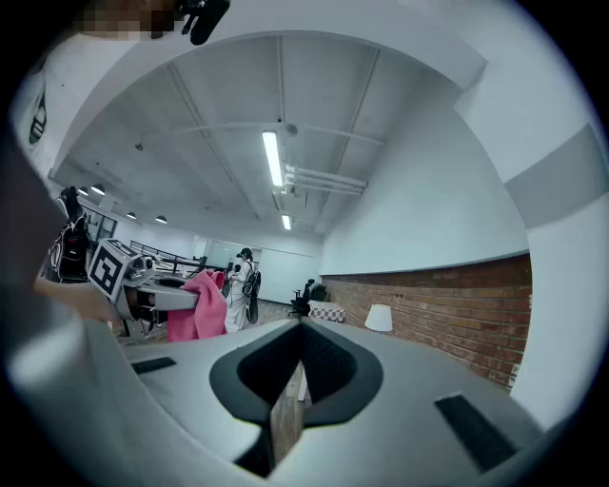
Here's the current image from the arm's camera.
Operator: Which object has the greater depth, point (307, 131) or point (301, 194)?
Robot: Looks like point (301, 194).
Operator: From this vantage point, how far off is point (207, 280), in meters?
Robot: It's roughly 0.20 meters from the lens.
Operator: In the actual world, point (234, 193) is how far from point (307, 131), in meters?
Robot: About 3.07 meters apart.
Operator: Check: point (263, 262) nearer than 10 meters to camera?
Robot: yes
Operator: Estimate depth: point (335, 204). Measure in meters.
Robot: It's 3.34 meters away.
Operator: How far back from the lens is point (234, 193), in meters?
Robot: Its depth is about 3.93 meters.
